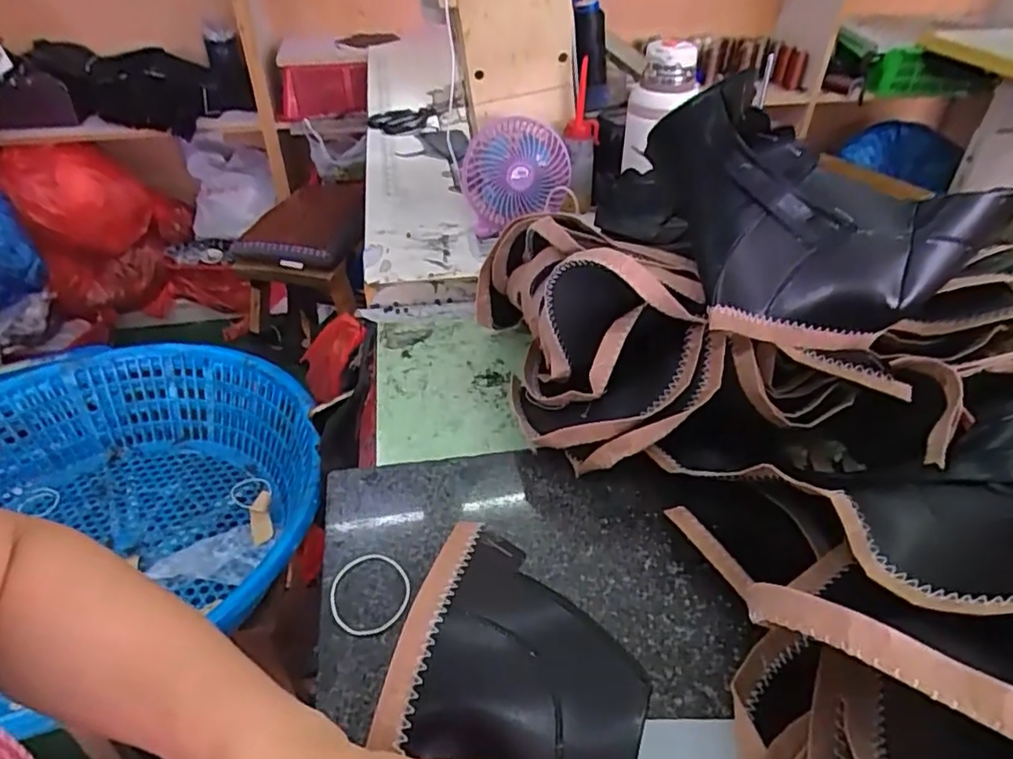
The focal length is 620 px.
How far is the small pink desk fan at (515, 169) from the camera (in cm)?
77.4
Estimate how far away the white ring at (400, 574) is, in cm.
41.1
